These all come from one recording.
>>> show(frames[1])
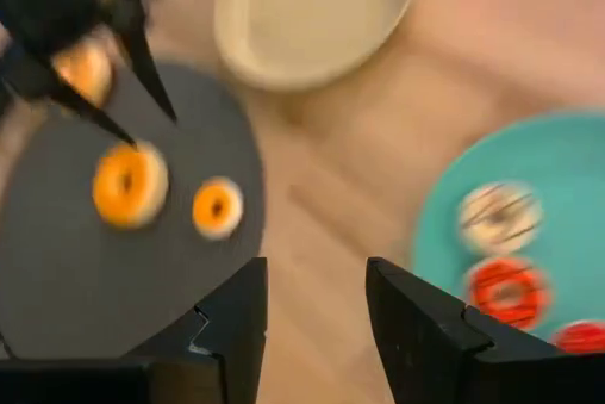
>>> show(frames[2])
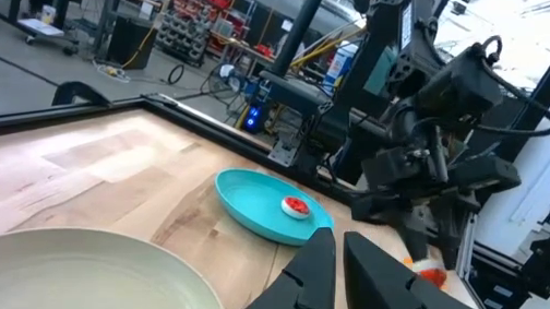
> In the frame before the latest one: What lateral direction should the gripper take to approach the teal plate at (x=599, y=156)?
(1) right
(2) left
1
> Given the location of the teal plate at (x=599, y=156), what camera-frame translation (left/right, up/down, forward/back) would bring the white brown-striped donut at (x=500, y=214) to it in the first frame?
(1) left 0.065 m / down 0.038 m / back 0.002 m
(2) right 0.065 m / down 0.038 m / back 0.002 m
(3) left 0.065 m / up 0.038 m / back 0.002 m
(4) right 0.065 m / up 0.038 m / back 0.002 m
4
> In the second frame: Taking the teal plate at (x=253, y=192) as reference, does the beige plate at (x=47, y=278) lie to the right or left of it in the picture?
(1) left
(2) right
1
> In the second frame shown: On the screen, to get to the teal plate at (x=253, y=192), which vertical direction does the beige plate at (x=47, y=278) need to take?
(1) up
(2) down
1
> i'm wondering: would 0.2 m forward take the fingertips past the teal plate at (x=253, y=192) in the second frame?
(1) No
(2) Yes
1
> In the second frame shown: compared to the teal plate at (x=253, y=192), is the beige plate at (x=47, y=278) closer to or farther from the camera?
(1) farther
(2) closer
2
